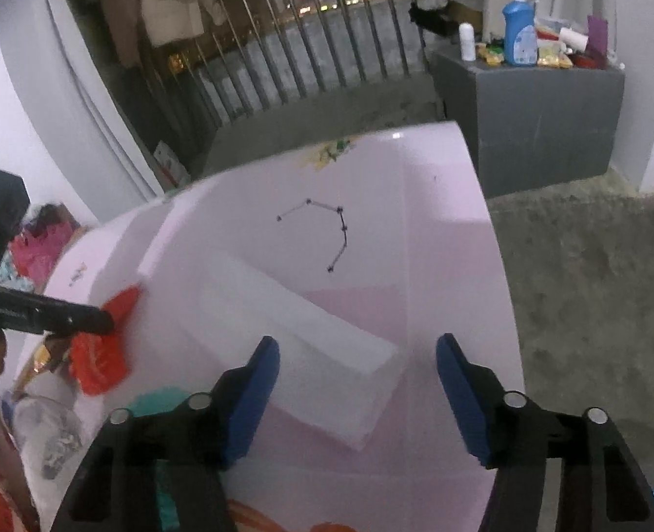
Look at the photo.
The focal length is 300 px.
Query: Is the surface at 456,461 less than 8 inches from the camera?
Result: Yes
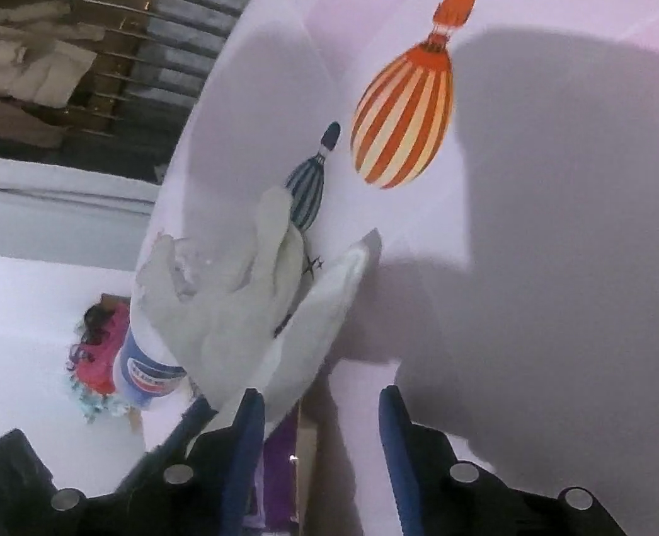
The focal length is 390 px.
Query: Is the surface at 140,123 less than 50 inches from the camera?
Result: No
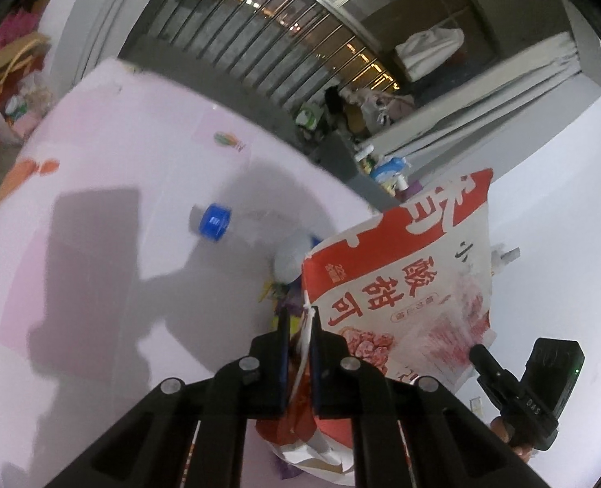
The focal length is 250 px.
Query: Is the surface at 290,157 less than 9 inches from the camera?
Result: No
